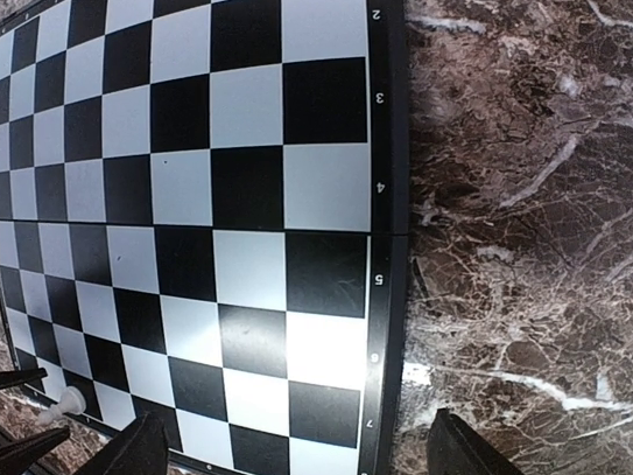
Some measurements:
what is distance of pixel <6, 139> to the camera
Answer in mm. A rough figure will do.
197 millimetres.
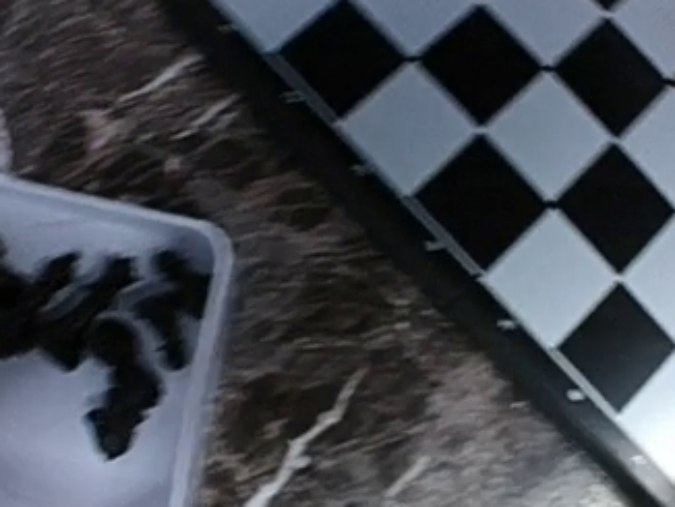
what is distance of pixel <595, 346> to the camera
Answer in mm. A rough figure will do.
210 millimetres.
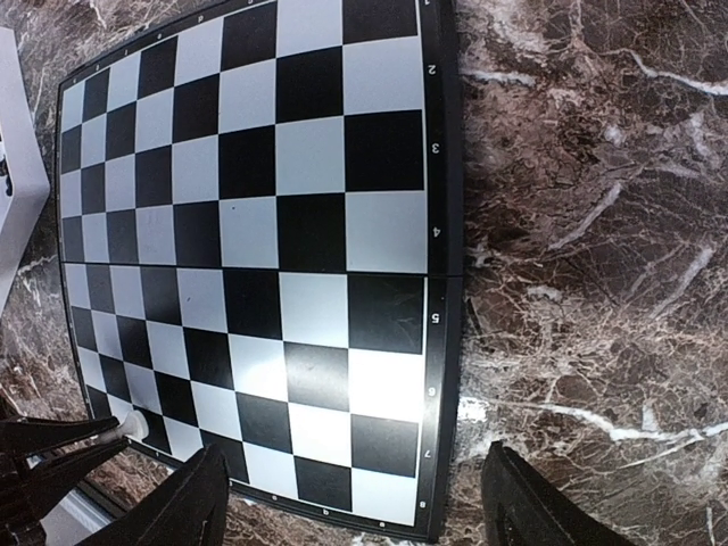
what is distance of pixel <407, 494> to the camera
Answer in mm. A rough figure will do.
166 millimetres.
